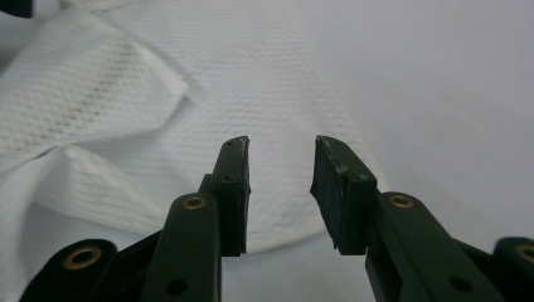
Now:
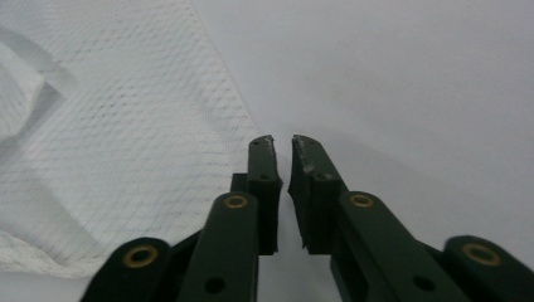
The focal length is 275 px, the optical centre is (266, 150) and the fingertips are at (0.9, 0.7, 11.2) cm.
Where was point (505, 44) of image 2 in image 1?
out of view
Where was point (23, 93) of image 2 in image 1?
[171, 96]
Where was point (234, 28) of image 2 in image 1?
[348, 69]
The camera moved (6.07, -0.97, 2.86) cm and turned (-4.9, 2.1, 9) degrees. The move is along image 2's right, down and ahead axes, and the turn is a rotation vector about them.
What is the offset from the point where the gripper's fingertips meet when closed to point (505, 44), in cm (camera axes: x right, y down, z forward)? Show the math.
Match in image 1: out of view, so can't triangulate
Estimated depth ≈ 12.5 cm
Right of the camera ≈ 11.0 cm
Down from the camera ≈ -4.9 cm
Offset = (right, down, depth) - fingertips = (11.0, -4.9, 12.5) - (0.9, 0.7, 11.2) = (10.1, -5.6, 1.3) cm
Between the fingers? no
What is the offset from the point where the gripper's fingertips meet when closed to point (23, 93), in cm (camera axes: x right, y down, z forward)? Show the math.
Match in image 1: (171, 96)
Lens distortion: small
Corrected for the turn = (171, 96) rotated by (4.9, -2.1, -9) degrees = (148, 87)
Parallax in x = 148 - 23 = 125 px
Pixels from centre = 148 - 266 = -118 px
Depth = (focal length * move right - pixels from centre * move ahead) / parallax = (275 * 6.07 - (-118) * 2.86) / 125 = (1669.25 - (-337.48)) / 125 = 2006.73 / 125 = 16.1 cm
Right of the camera ≈ -14.4 cm
Down from the camera ≈ -3.4 cm
Offset = (right, down, depth) - fingertips = (-14.4, -3.4, 16.1) - (0.9, 0.7, 11.2) = (-15.3, -4.1, 4.9) cm
Between the fingers? no
